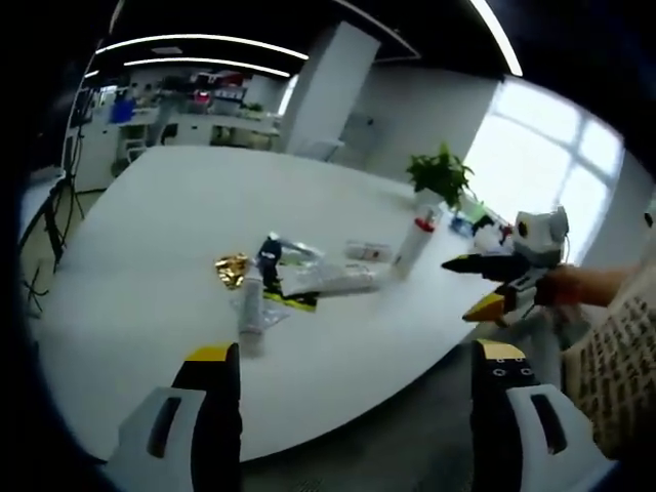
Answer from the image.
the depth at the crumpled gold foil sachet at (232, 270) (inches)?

11.7

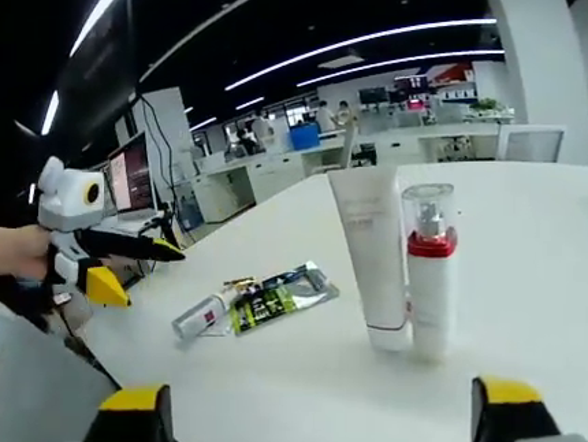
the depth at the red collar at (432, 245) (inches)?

7.8

